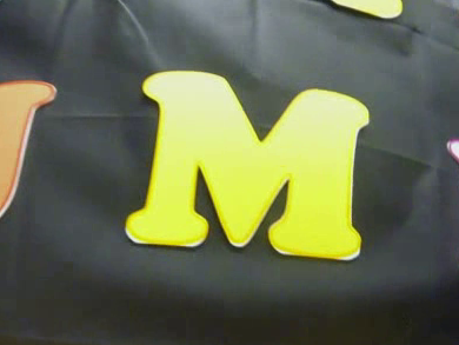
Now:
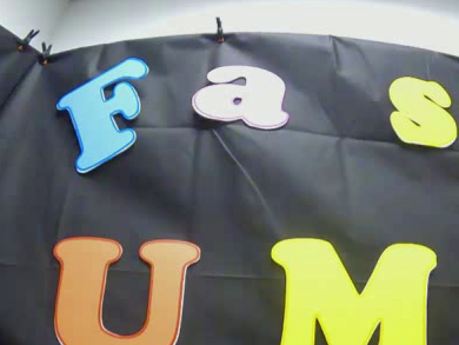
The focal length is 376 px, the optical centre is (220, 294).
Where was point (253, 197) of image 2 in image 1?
[131, 30]
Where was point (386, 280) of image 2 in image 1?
[299, 129]
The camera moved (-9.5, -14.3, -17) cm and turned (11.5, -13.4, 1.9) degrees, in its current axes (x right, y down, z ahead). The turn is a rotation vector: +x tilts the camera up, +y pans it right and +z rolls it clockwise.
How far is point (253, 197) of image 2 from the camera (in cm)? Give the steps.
Match in image 1: (131, 30)
Lens distortion: too large to triangulate
Estimated depth ≈ 70.8 cm
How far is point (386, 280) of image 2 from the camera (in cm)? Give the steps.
Match in image 1: (299, 129)
Lens distortion: too large to triangulate
Estimated depth ≈ 65.8 cm
